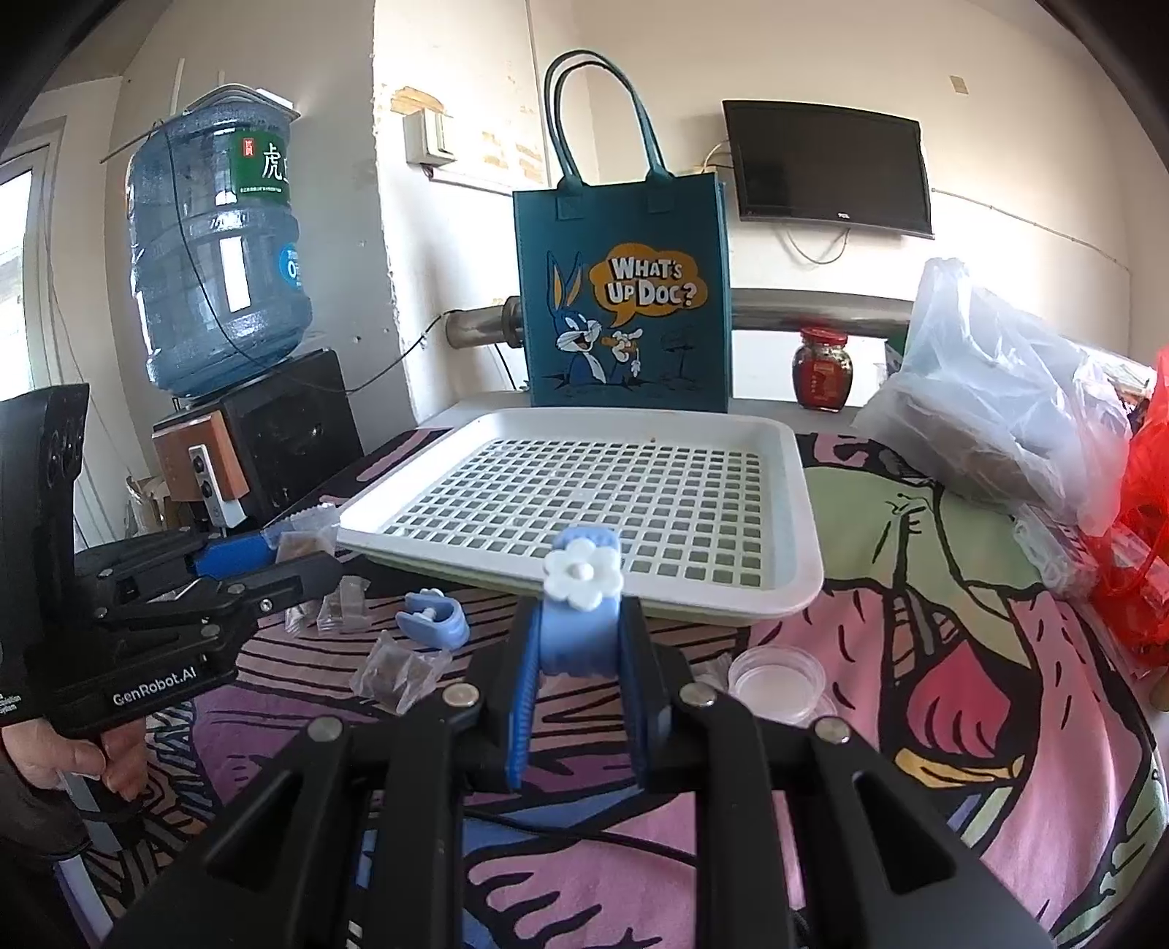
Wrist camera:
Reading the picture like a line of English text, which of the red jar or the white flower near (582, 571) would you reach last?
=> the red jar
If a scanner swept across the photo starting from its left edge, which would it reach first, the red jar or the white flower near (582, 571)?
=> the white flower
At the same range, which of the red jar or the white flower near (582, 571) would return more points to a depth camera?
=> the red jar
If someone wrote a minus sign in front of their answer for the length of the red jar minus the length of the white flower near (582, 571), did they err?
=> yes
